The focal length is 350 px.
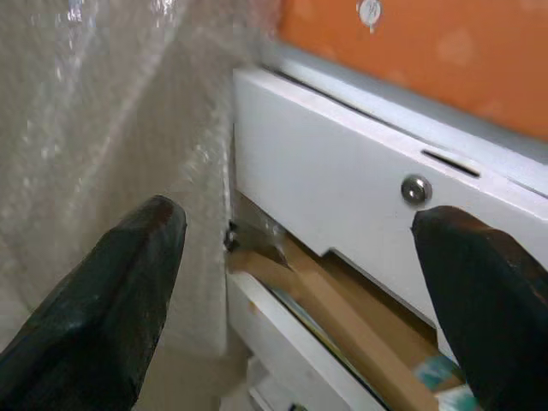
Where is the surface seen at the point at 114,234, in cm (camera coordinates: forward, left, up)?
(7.2, 3.3, -0.6)

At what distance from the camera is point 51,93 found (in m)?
0.222

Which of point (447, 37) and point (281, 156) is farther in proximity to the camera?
point (281, 156)

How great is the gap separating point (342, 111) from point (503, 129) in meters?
0.099

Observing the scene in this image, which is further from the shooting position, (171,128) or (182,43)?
(171,128)

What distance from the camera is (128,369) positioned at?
6.5 centimetres

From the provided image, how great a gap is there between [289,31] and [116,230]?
0.240 metres

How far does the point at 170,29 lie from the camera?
0.230 metres

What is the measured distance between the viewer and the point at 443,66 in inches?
7.43

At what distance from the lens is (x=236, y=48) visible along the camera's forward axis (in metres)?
0.281

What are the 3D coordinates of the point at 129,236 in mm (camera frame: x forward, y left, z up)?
(71, 29, -7)

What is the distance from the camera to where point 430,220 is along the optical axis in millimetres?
92

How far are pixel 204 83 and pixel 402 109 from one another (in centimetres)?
15.2

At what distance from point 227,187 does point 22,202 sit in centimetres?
16.7

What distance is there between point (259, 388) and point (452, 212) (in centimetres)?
75.7

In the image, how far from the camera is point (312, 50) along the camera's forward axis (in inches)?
10.04

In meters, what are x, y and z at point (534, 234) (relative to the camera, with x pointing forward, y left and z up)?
(0.175, -0.131, -0.016)

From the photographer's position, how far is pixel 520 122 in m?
0.172

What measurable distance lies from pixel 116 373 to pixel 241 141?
0.907 feet

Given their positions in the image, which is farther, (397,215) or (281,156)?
(281,156)

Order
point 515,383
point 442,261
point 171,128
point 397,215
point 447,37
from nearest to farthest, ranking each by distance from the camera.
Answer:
point 515,383, point 442,261, point 447,37, point 397,215, point 171,128

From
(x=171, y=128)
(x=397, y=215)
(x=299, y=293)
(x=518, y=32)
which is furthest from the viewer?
(x=299, y=293)

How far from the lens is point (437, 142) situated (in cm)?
21.4
